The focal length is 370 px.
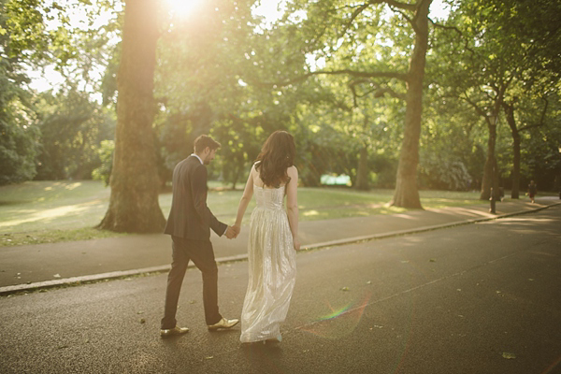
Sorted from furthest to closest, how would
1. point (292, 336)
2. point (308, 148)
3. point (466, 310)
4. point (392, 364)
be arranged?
point (308, 148), point (466, 310), point (292, 336), point (392, 364)

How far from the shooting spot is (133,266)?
715cm

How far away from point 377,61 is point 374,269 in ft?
67.0

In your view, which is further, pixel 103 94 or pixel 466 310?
pixel 103 94

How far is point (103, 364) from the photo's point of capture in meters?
3.39

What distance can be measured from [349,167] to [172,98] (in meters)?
35.0

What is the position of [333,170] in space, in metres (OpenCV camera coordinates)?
(7.30, -2.26, 50.50)

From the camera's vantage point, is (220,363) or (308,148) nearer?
(220,363)

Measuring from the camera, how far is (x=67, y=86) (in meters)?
39.4

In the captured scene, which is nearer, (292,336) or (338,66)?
(292,336)

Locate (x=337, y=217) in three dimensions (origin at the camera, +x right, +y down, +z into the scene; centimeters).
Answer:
(244, 131, 1578)

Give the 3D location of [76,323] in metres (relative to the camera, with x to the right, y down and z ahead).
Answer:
(-2.42, 1.62, 4.33)

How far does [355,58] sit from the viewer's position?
23.9 metres

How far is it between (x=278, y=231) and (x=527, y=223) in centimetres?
1442

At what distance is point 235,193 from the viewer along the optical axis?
36344mm

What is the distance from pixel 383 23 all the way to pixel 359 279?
59.7 feet

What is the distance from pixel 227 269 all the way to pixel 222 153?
27310 millimetres

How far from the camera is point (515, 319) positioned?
177 inches

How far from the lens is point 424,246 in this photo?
31.6 feet

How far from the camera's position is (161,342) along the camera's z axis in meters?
3.89

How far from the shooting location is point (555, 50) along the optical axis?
440 inches

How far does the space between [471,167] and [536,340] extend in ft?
157

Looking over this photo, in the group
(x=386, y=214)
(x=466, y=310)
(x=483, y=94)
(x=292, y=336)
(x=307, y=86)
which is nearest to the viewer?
(x=292, y=336)
